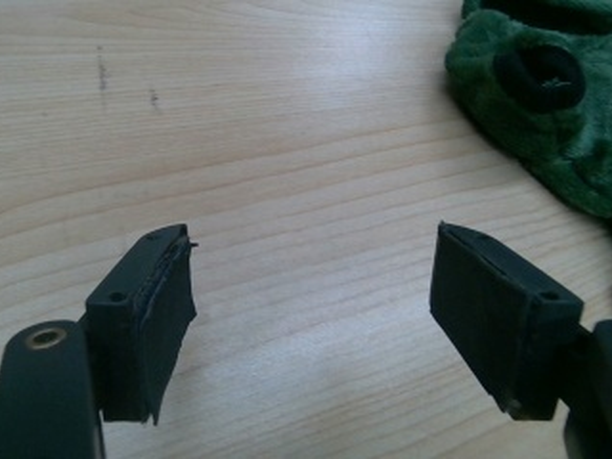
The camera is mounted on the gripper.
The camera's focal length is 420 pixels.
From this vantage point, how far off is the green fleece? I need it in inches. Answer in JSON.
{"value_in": 6.6}

